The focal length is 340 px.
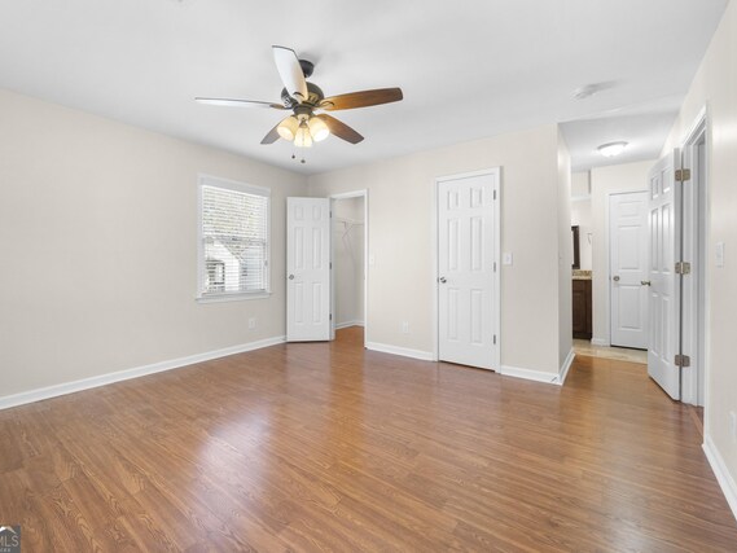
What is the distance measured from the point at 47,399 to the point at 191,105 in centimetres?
275

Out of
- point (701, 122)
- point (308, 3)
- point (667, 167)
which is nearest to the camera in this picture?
point (308, 3)

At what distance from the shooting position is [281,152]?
13.6ft

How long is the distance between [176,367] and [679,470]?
414cm

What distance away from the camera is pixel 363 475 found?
1.83 meters

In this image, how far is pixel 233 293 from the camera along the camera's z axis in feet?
14.1

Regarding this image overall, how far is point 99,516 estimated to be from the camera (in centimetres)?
148

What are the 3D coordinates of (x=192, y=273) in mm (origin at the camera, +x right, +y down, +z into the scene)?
(-2016, -29, 3830)

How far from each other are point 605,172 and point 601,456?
4.15 meters

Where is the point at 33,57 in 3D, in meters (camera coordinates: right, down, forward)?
(-2.23, -1.45, 2.17)

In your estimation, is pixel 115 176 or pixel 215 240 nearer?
pixel 115 176

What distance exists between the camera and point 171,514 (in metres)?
1.50

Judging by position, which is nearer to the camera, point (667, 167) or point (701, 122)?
point (701, 122)

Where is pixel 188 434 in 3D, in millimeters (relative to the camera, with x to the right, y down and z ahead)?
(-1199, 1048, 2228)

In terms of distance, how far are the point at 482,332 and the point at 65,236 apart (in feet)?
13.3

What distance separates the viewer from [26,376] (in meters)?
2.67

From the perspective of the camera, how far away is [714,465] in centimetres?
195

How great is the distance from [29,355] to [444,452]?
3.31 meters

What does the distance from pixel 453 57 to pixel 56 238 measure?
346 centimetres

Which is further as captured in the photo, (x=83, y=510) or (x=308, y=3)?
(x=308, y=3)

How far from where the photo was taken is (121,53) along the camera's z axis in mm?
2157

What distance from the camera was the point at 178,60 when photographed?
2.25 meters

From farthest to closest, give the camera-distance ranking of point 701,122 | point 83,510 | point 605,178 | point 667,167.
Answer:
1. point 605,178
2. point 667,167
3. point 701,122
4. point 83,510
